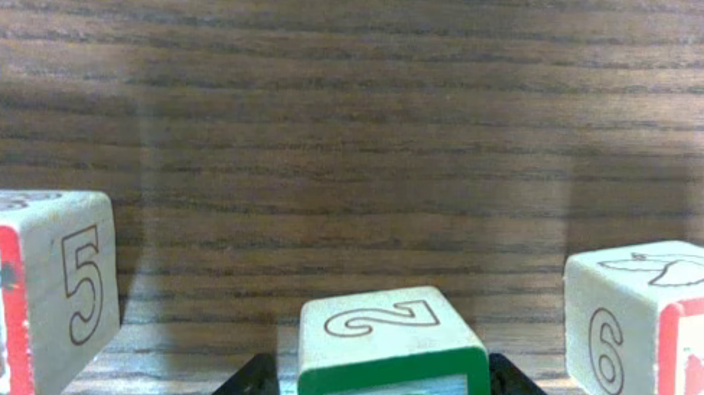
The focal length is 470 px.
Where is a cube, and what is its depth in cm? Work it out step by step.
Location: (394, 361)
Opposite edges: (299, 380), (488, 380)
Size in the image = 488 - 299 = 189 px
True size ≈ 2.9 cm
Distance from the camera = focal length × true size / size in the image = 470 × 2.9 / 189 = 7.2 cm
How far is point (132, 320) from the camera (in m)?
0.096
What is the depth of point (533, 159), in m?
0.102
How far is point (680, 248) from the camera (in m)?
0.102
